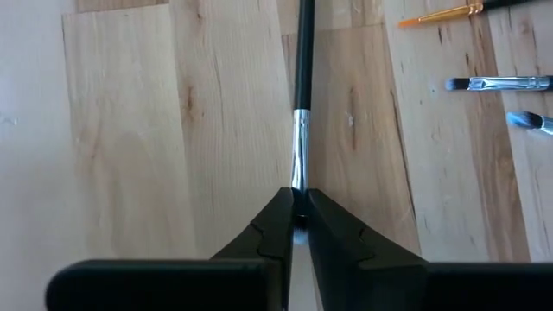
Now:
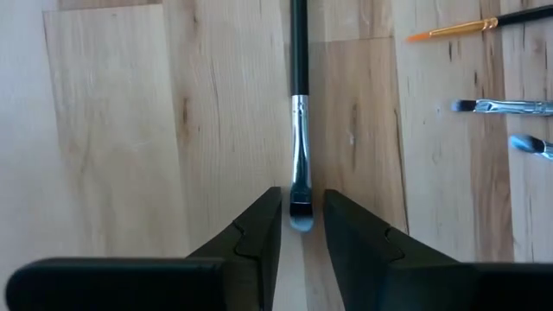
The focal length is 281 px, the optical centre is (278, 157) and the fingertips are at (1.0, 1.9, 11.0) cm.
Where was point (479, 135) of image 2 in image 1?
[477, 112]
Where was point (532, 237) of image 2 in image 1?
[543, 215]
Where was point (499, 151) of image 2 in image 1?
[499, 128]
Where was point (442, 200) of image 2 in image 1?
[446, 178]
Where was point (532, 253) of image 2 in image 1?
[545, 232]
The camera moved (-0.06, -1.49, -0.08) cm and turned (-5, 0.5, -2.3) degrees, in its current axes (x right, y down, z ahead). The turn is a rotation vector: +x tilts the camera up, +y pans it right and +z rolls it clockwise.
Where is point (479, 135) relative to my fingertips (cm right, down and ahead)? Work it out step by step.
Same point in image 1: (477, 112)
Lens distortion: small
With the camera's turn undone = (477, 112) rotated by (5, -0.5, 2.3) degrees = (479, 95)
Shift in y = 95 − 135 = -40 px
Pixels from centre = 95 − 157 = -62 px
Depth = (focal length × move down − pixels from centre × move ahead) / shift = (281 × (-1.49) − (-62) × (-0.08)) / (-40) = (-418.69 − 4.96) / (-40) = -423.65 / (-40) = 10.6 cm
Right of the camera = (x − centre x) × depth / focal length = (479 − 278) × 10.6 / 281 = 7.6 cm
Down from the camera = (y − centre y) × depth / focal length = (135 − 157) × 10.6 / 281 = -0.8 cm
From the fingertips = (right, down, depth) − fingertips = (7.6, -0.8, 10.6) − (1.0, 1.9, 11.0) = (6.6, -2.7, -0.4) cm
If I closed now, would that point be between the fingertips? no
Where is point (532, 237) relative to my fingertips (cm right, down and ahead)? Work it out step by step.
Same point in image 1: (543, 215)
Lens distortion: small
With the camera's turn undone = (543, 215) rotated by (5, -0.5, 2.3) degrees = (532, 200)
Shift in y = 200 − 237 = -37 px
Pixels from centre = 200 − 157 = 43 px
Depth = (focal length × move down − pixels from centre × move ahead) / shift = (281 × (-1.49) − 43 × (-0.08)) / (-37) = (-418.69 − (-3.44)) / (-37) = -415.25 / (-37) = 11.2 cm
Right of the camera ≈ 10.3 cm
Down from the camera ≈ 3.2 cm
From the fingertips = (right, down, depth) − fingertips = (10.3, 3.2, 11.2) − (1.0, 1.9, 11.0) = (9.3, 1.3, 0.2) cm
If I closed now, would that point be between the fingertips? no
